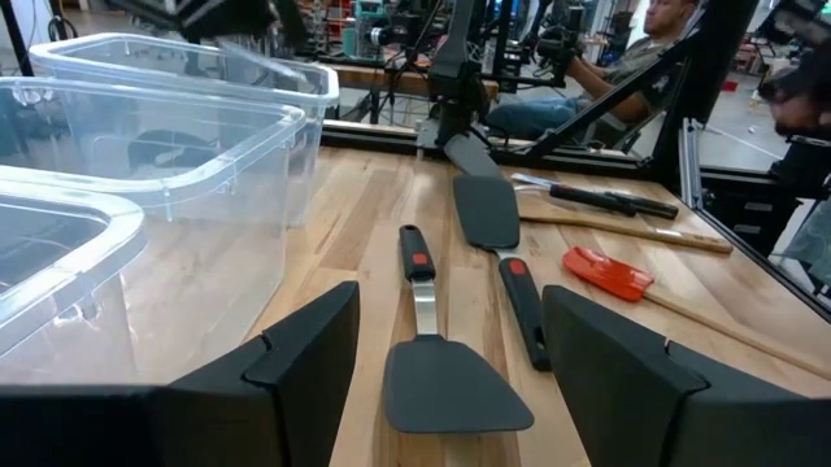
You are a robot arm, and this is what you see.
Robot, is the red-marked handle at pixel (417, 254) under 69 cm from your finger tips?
Yes
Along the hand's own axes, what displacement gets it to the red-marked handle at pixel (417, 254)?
Left: 1.3 cm, then down: 9.3 cm, then forward: 26.7 cm
